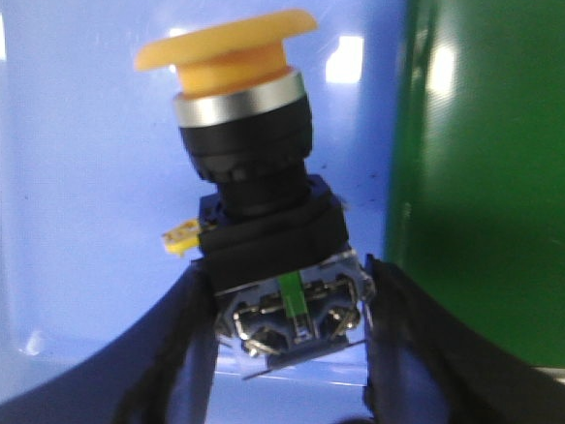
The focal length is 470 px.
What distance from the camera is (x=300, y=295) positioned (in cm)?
11.1

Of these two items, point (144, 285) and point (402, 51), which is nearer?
point (402, 51)

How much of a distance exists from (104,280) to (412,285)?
0.592 feet

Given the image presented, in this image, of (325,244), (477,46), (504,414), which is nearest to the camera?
(504,414)

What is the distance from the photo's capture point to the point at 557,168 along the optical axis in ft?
0.520

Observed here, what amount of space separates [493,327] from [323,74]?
0.121 metres

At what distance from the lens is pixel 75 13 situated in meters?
0.202

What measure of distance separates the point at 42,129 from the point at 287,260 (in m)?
0.168

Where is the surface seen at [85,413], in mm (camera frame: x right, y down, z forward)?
(-25, 26, 63)

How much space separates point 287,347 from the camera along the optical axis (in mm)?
117

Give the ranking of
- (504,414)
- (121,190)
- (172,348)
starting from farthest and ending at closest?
(121,190) > (172,348) > (504,414)

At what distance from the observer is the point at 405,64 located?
0.533ft

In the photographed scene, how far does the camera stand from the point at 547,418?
2.40 inches

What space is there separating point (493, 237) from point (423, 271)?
2.7 centimetres

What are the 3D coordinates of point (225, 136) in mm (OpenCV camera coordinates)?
(-12, -16, 99)

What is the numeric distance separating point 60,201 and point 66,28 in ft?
0.263

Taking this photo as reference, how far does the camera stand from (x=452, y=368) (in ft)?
0.245

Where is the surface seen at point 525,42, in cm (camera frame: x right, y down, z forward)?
(7.6, -5.3, 14.5)

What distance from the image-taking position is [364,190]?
0.217 m

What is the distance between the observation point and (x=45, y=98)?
217 millimetres

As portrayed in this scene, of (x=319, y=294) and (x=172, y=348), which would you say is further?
(x=319, y=294)

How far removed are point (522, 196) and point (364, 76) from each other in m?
0.080

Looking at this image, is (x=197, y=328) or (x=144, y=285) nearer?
(x=197, y=328)
